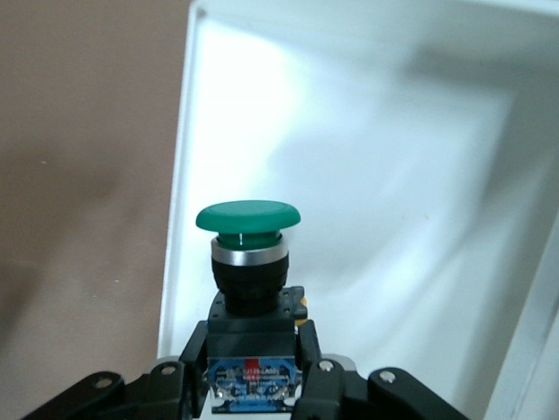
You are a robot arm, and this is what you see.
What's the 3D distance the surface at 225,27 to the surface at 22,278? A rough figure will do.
Approx. 26 cm

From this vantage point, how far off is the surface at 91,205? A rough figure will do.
Approx. 27 cm

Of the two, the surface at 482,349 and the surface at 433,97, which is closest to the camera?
The surface at 433,97

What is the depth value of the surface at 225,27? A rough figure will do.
Approx. 22 cm

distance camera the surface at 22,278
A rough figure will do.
Approx. 29 cm

